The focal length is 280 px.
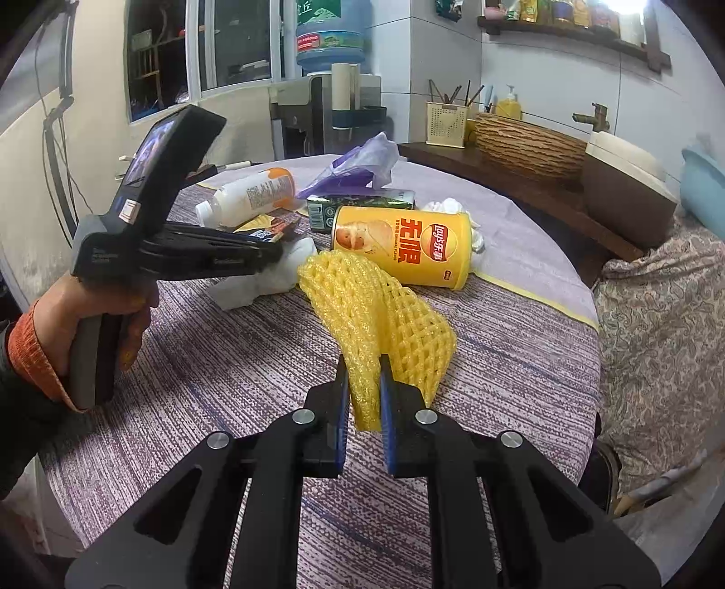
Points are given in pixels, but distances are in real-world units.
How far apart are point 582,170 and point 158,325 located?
74.5 cm

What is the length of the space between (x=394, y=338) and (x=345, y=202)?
0.211 m

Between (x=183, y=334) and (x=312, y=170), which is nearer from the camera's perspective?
(x=183, y=334)

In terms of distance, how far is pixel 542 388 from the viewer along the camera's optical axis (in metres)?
0.167

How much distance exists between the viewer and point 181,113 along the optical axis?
11.0 cm

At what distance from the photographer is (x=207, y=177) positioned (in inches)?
24.67

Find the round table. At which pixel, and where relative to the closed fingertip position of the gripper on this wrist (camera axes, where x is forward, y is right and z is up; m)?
(499, 340), offset (0.074, 0.109, -0.002)

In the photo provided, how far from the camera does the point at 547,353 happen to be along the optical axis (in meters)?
0.190

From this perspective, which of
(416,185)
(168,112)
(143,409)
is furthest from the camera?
(168,112)

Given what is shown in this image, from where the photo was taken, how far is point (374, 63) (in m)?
0.782

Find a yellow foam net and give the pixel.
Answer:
[375,318]

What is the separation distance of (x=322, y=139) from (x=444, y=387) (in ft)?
3.015

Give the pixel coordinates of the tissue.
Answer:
(254, 281)

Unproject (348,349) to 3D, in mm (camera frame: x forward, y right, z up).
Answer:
(112, -6, -23)

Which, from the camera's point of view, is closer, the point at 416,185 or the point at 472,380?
the point at 472,380

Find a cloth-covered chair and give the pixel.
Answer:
(658, 318)

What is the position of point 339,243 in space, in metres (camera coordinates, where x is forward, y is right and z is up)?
(0.220, -0.019, 0.039)

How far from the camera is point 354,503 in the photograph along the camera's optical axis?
119 mm

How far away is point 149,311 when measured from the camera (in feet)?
0.500

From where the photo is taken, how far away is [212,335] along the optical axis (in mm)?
207

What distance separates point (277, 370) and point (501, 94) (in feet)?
3.941
